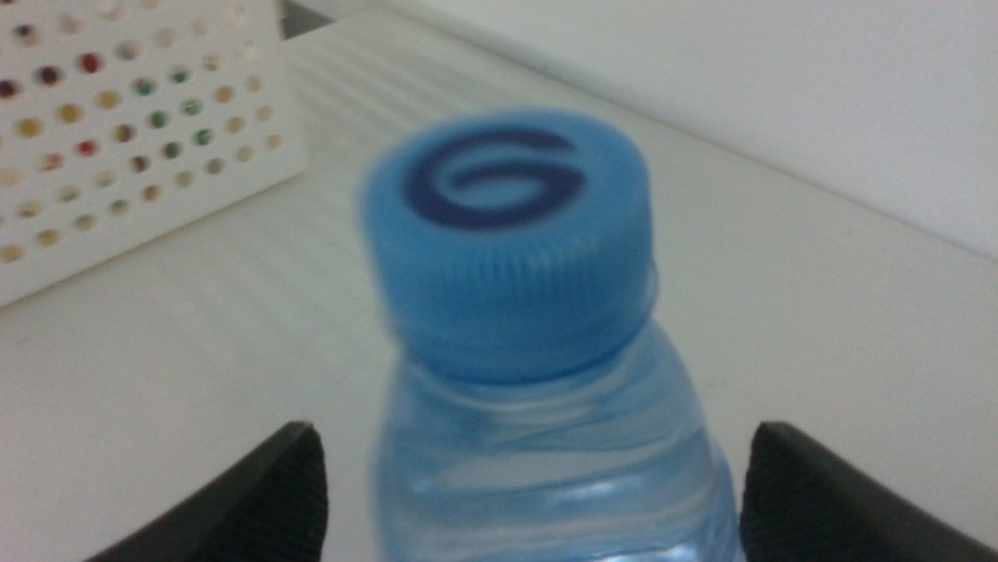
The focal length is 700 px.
<question>Check whether the bottle at pixel (537, 359) sits less than 99mm away from the jaw tips. Format: JSON</question>
<answer>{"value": false}</answer>
